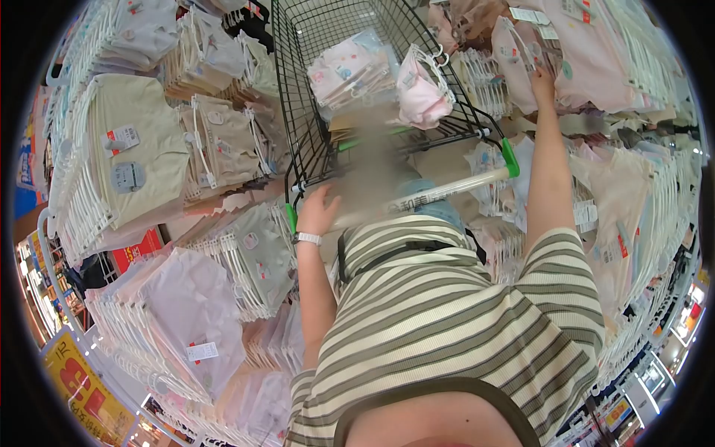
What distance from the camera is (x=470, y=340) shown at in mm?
163

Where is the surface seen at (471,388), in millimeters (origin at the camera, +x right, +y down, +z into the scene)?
(87, 130, 129)

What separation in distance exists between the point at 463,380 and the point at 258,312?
617mm

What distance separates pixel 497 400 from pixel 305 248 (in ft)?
1.245

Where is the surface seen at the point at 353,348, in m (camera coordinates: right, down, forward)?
(-0.005, 0.134, 0.221)

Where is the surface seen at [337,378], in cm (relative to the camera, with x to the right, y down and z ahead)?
(-2.2, 16.3, 20.2)

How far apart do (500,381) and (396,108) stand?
72.2 cm

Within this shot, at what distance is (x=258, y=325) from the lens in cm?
77.6

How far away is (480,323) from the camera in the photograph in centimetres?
17.2

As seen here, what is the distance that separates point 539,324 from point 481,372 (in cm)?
6.3

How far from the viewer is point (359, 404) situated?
0.160 metres

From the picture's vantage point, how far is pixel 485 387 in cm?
12.3

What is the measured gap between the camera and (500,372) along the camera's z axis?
0.126 meters

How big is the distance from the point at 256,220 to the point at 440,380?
2.173 feet

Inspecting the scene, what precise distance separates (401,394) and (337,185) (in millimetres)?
1149

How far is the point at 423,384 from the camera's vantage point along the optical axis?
152 millimetres

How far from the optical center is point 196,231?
25.46 inches

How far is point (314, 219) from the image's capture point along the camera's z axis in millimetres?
440
